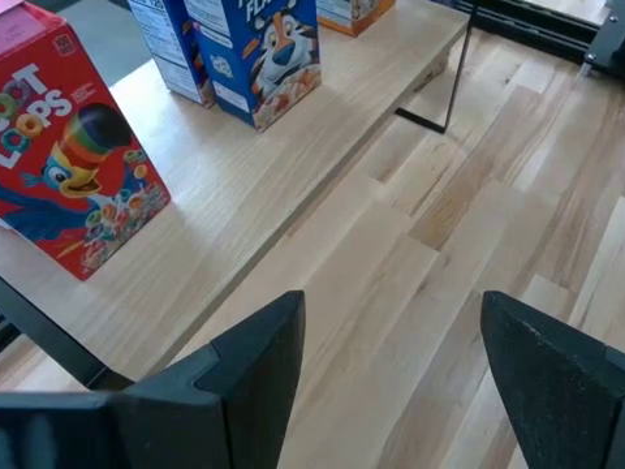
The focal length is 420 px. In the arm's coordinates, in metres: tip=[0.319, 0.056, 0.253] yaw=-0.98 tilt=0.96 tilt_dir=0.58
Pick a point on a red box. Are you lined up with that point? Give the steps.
Red box: at (54, 164)
Spot straight below the gripper: (374, 459)
Gap right in the image ≈ -0.153 m
Gap up in the image ≈ 0.093 m
Image right, in the arm's axes = (cos(yaw), sin(yaw)) = (cos(-0.98), sin(-0.98)) = (0.557, -0.830)
Image up, in the arm's axes = (-sin(yaw), cos(yaw)) = (0.830, 0.557)
Move = gap right * image right + gap up * image up = -0.153 * (0.557, -0.830) + 0.093 * (0.830, 0.557) = (-0.008, 0.179) m
Target = tip + move = (0.319, 0.056) + (-0.008, 0.179) = (0.311, 0.235) m
Distance to move = sqrt((-0.008)^2 + 0.179^2) = 0.179 m
Lined up (within 0.02 m)? 0.179 >= 0.02, so no
